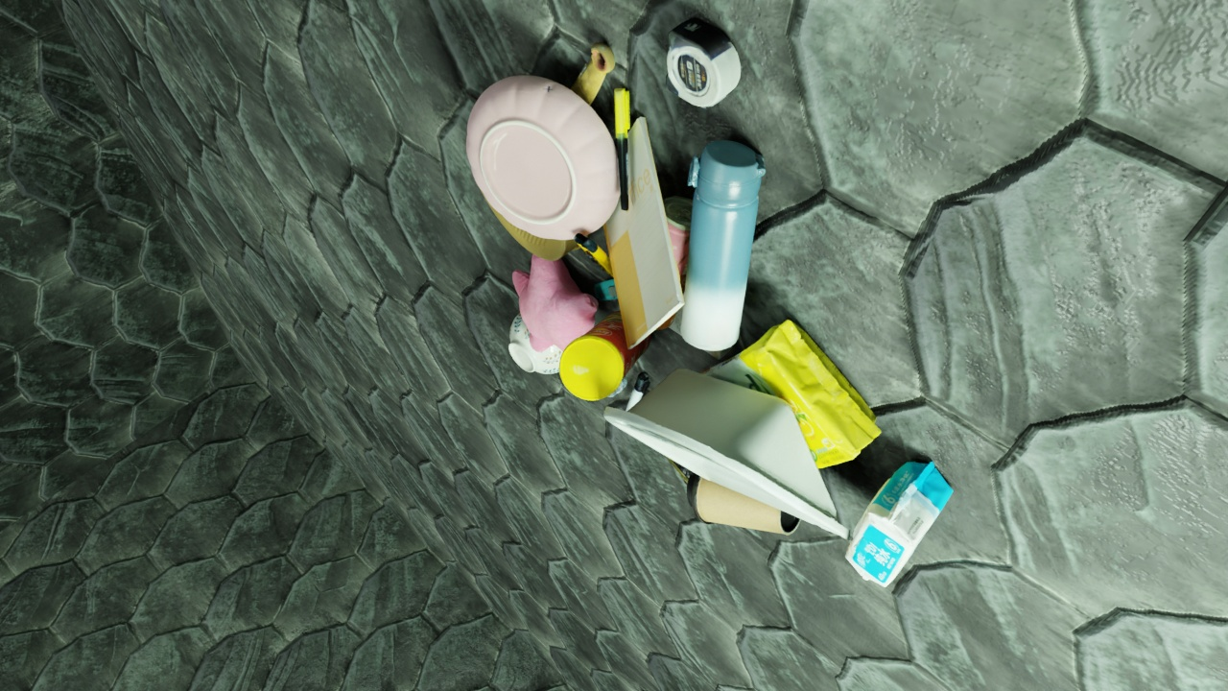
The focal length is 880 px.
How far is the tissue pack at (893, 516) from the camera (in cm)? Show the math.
Edges: (935, 464), (859, 575)
Real span across the view ≈ 14.3 cm
Apparent span = √((935 − 859)² + (575 − 464)²) = 135 px
Distance = focal length × real span / apparent span = 880 × 14.3 / 135 = 93.2 cm
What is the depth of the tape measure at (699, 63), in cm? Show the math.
Edges: (702, 19), (702, 108)
Real span across the view ≈ 7.9 cm
Apparent span = 108 − 19 = 89 px
Distance = focal length × real span / apparent span = 880 × 7.9 / 89 = 78.1 cm
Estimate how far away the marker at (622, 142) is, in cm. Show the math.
Edges: (622, 87), (622, 209)
Real span across the view ≈ 12.6 cm
Apparent span = 209 − 87 = 122 px
Distance = focal length × real span / apparent span = 880 × 12.6 / 122 = 90.9 cm
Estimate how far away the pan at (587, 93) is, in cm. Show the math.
Edges: (613, 53), (503, 226)
Real span across the view ≈ 23.8 cm
Apparent span = √((613 − 503)² + (226 − 53)²) = 205 px
Distance = focal length × real span / apparent span = 880 × 23.8 / 205 = 102.2 cm
